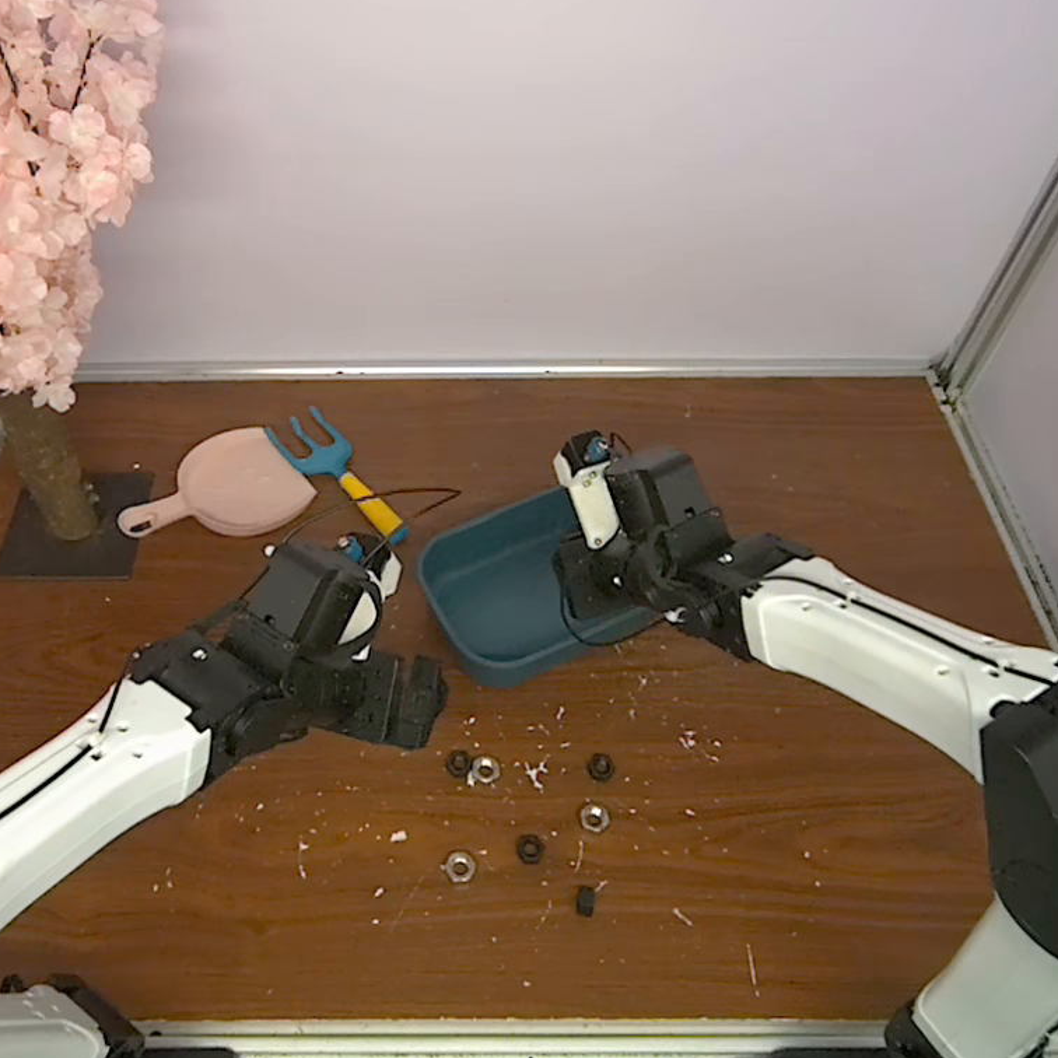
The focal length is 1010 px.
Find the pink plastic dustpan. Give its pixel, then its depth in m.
(233, 482), 1.135 m
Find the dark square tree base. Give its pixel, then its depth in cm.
(109, 550), 107.3 cm
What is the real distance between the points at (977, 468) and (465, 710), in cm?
69.4
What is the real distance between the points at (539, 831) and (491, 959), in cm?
11.1
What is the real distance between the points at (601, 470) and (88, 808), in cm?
40.9
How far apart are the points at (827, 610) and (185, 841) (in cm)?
57.8
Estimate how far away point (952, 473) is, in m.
1.140
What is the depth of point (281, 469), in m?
1.141
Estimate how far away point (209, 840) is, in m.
0.878
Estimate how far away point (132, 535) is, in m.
1.052
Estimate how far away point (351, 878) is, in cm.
85.9
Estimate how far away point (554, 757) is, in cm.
92.3
